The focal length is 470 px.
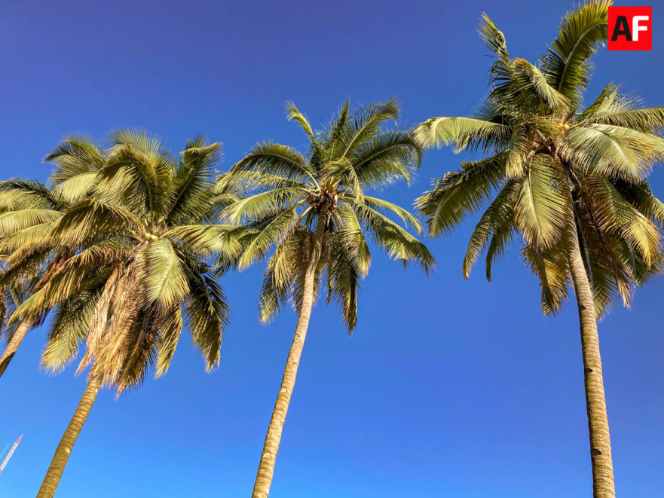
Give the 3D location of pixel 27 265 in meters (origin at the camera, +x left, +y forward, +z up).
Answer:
(11.30, 17.50, -0.61)

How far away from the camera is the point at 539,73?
11736 millimetres

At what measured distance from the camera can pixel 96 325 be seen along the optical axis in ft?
43.6

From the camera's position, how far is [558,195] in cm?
1148

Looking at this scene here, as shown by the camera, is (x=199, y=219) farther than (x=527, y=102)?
Yes

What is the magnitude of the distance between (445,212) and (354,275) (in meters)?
3.72

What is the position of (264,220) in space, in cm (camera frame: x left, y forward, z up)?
(221, 1551, 95)

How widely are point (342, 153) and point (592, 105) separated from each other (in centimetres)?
726

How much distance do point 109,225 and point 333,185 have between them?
6.90m

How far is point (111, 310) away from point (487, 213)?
11465 mm

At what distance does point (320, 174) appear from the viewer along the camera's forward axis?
14809 mm

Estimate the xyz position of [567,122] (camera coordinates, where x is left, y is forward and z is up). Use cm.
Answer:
(-650, 1296, 350)

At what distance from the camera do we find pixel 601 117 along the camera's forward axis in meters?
12.7

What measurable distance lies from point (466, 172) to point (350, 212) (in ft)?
12.0

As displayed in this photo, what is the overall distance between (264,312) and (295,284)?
159cm

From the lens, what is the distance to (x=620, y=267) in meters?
13.2

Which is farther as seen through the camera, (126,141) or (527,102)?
(126,141)

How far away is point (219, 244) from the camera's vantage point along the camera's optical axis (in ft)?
45.8

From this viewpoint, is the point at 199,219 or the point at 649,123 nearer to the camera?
the point at 649,123

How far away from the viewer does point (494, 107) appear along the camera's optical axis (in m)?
14.1

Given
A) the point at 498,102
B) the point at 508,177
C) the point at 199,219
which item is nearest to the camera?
the point at 508,177

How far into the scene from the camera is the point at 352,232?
13917 millimetres

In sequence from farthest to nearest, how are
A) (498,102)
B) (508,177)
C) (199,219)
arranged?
(199,219)
(498,102)
(508,177)
